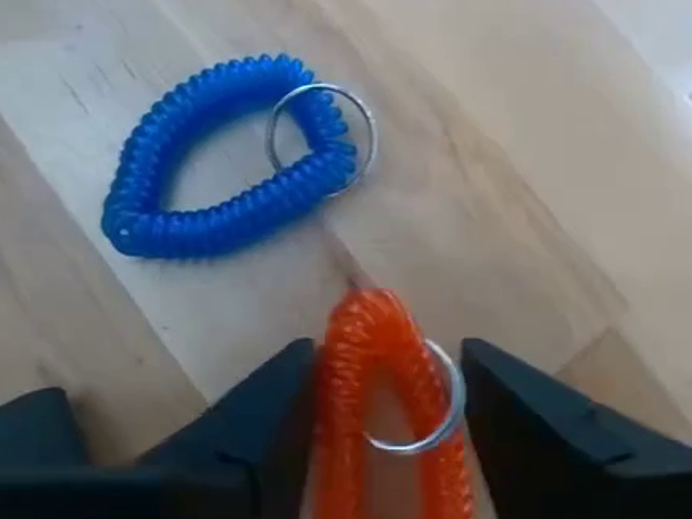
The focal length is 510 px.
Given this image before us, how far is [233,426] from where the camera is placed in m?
0.066

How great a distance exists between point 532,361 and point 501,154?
4.6cm

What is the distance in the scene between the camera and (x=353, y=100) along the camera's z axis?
11.2 centimetres

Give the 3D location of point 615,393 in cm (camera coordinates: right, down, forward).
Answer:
(5.7, 2.8, 10.8)

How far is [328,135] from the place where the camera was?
10.7 centimetres

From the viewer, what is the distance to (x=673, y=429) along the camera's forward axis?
10.8 cm

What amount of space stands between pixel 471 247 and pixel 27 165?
9.2cm

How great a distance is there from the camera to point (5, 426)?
8.9 cm

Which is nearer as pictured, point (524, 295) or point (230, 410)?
point (230, 410)

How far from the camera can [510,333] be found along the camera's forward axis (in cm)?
10.8

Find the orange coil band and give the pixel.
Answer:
[385,378]

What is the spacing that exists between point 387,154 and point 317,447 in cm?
6.1

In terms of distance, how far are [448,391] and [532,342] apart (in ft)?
0.080

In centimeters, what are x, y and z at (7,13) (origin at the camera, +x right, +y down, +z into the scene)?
(-7.1, -5.1, 10.7)

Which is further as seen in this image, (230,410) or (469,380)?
(469,380)

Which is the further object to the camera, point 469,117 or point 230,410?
point 469,117

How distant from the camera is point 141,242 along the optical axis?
0.098 metres

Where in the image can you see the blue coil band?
[219, 159]

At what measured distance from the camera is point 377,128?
112 mm
